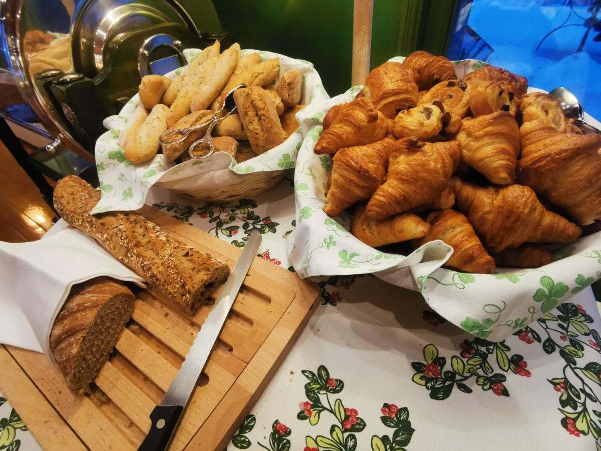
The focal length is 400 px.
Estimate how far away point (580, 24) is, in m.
0.558
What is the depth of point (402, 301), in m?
0.451
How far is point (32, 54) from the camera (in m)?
0.576
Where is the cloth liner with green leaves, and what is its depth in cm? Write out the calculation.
Position in the image: (198, 171)
Endpoints: (101, 186), (328, 97)
Size in pixels = sqrt((328 - 101)**2 + (186 - 97)**2) = 244 px
Physical size ~ 34.0 cm
Depth = focal length * physical size / size in pixels = 400 * 34.0 / 244 = 55.7 cm
